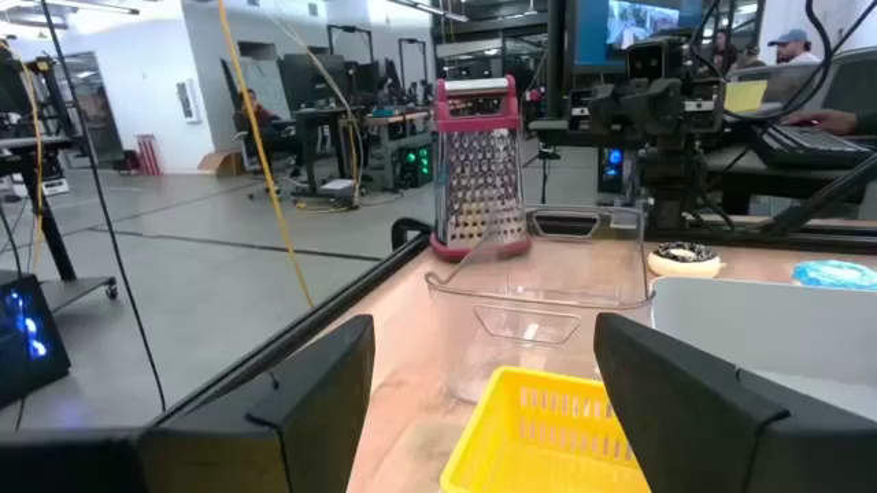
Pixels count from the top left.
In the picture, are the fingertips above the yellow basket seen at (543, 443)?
Yes.

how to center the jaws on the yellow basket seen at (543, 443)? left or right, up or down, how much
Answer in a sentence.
That's 6.2 centimetres to the right and 18.1 centimetres down.

